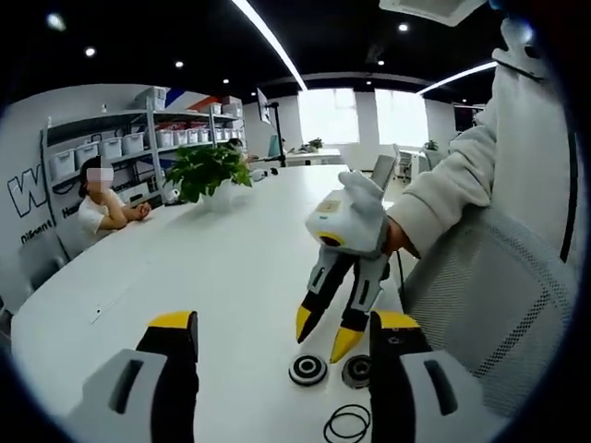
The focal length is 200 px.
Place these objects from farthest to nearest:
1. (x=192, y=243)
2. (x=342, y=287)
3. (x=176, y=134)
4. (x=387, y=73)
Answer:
1. (x=387, y=73)
2. (x=176, y=134)
3. (x=192, y=243)
4. (x=342, y=287)

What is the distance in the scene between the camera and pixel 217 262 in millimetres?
434

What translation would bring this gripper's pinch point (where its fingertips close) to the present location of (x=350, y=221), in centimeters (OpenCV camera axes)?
(4.9, -6.2, 5.4)

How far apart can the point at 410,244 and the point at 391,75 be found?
5.34 meters

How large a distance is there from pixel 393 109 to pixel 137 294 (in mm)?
6232

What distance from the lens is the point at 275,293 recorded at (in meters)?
0.33

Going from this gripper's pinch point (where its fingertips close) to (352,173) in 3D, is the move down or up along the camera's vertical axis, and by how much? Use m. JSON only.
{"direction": "up", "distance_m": 0.106}

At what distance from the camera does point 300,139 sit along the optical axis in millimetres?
5245

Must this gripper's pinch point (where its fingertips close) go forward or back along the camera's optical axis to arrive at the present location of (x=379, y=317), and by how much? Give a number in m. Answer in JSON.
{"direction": "back", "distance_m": 0.023}

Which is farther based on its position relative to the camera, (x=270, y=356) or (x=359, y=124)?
(x=359, y=124)

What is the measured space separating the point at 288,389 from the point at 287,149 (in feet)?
18.96

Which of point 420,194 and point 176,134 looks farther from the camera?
point 176,134

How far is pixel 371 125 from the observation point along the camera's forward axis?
15.319ft

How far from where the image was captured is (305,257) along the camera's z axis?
42.4 cm

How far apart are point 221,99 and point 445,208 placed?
5.14 meters

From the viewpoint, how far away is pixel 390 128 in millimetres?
4562

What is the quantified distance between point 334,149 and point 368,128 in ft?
3.93

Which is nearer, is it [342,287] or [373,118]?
[342,287]

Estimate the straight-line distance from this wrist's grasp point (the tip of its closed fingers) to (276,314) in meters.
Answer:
0.19

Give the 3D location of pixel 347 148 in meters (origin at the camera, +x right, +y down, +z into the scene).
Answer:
(1.595, -2.184, 5.072)

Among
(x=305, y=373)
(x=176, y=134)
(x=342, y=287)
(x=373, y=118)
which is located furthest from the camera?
(x=373, y=118)

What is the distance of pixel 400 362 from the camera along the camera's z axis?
0.05 metres

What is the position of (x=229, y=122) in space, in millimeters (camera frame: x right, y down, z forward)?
(-1508, -2496, 4094)

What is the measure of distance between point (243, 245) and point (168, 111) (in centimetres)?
281.7

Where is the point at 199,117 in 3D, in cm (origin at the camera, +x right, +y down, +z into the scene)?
(-170.6, -199.8, 293.6)

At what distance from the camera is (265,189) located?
3.514 ft

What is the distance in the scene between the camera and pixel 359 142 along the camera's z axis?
493.4cm
